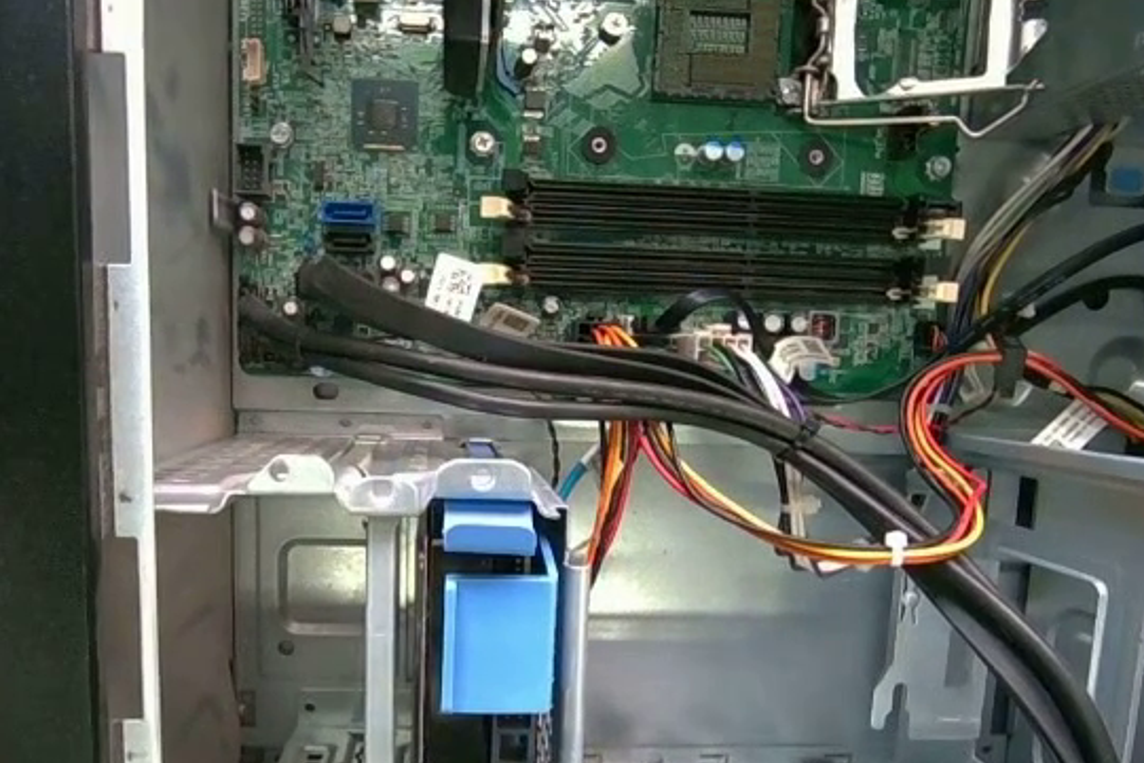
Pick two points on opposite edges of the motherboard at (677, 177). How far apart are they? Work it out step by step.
Actual size ≈ 24.2 cm
Endpoints: (235, 174), (950, 180)
Size in pixels = √((950 - 235)² + (180 - 174)²) = 715 px
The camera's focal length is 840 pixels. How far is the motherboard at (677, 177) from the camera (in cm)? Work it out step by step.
Distance = focal length × actual size / size in pixels = 840 × 24.2 / 715 = 28.4 cm
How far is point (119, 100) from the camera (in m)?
0.129
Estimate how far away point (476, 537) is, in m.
0.149
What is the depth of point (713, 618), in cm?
32.4
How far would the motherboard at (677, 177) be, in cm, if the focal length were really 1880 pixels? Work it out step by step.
Distance = focal length × actual size / size in pixels = 1880 × 24.2 / 715 = 63.6 cm
